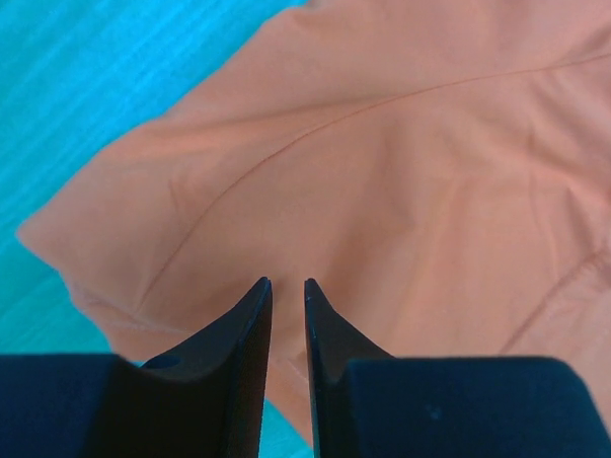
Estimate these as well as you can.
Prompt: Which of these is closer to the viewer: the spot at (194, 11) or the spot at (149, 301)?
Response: The spot at (194, 11).

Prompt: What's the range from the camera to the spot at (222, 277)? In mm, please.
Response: 181 mm.

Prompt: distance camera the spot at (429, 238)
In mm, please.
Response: 185 mm.

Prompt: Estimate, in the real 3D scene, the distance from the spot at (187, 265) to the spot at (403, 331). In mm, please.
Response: 108 mm.

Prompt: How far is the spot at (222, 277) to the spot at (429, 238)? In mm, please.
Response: 97 mm.

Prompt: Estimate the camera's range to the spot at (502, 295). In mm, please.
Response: 195 mm.

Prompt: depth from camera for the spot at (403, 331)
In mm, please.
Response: 195 mm.

